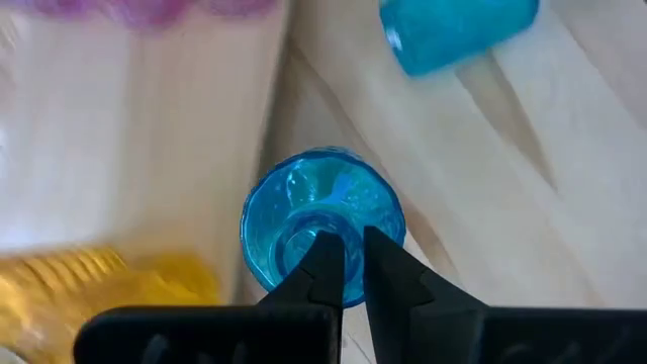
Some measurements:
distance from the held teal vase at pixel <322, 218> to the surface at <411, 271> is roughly 5cm
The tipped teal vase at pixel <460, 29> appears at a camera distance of 20cm.
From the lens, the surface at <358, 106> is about 25cm away.
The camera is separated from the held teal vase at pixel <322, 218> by 12cm.
